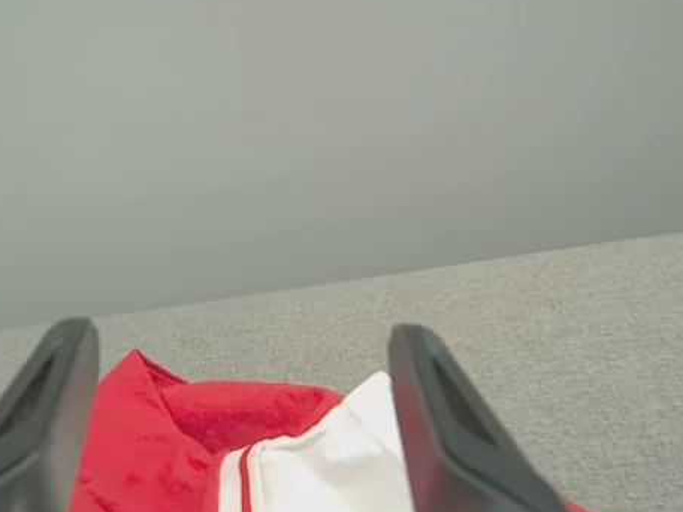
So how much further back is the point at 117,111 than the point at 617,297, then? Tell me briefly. The point at 117,111 sits 0.196 metres further back.
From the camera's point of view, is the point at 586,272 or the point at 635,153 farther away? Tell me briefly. The point at 635,153 is the more distant one.
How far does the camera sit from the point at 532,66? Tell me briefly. Close to 0.587 metres.
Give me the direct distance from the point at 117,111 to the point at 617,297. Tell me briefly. Somewhere around 0.408 metres.
